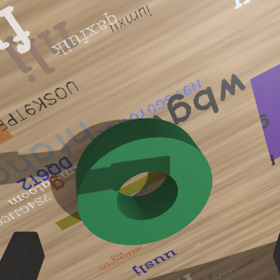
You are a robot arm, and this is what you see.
Quick one: the surface at x=208, y=218 nearer the lens than the surface at x=106, y=40? Yes or no?
=> no
Estimate the distance from the camera to the surface at x=174, y=164. Use a full sentence.
=> The surface at x=174, y=164 appears at a camera distance of 0.151 metres.
What's the additional depth of the surface at x=129, y=208 compared with the surface at x=74, y=113? Use a full sentence.
=> The camera's distance to the surface at x=129, y=208 is greater than its distance to the surface at x=74, y=113 by 0.023 metres.
